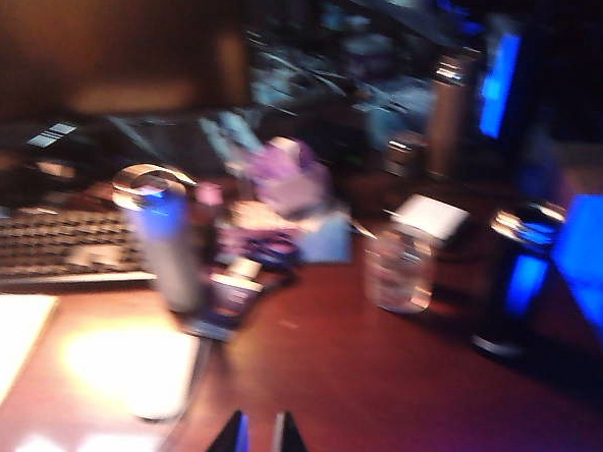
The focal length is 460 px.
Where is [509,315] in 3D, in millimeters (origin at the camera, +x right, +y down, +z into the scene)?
(223, 96, 494)

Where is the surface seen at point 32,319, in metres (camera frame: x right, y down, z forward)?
(-0.368, 0.128, 0.638)

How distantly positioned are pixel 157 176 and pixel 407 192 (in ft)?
1.450

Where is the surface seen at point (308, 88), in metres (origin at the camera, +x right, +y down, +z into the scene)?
(0.016, -0.341, 1.151)

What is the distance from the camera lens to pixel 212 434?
0.497 m

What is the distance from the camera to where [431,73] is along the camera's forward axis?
3.737 feet

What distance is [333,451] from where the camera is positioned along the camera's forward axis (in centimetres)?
47.2

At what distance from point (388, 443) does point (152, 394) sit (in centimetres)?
27.0

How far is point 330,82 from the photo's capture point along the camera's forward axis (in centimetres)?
118.5

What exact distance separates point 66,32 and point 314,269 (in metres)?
0.555

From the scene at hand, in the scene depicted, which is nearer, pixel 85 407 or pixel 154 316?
pixel 85 407

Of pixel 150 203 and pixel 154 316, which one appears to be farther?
pixel 154 316

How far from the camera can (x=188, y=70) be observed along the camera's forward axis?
0.792 metres

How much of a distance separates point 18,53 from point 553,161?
3.089 ft

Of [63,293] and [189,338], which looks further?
[63,293]

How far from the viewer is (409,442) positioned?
1.548 ft

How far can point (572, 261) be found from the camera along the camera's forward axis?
31.40 inches

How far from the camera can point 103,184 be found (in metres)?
0.884

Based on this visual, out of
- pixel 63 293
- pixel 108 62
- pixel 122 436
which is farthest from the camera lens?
pixel 108 62

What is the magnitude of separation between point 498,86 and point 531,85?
0.278 feet

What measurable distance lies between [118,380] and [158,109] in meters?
0.496

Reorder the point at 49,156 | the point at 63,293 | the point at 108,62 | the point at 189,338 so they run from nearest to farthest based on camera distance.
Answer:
the point at 189,338, the point at 63,293, the point at 108,62, the point at 49,156

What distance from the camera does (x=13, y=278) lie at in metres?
0.688
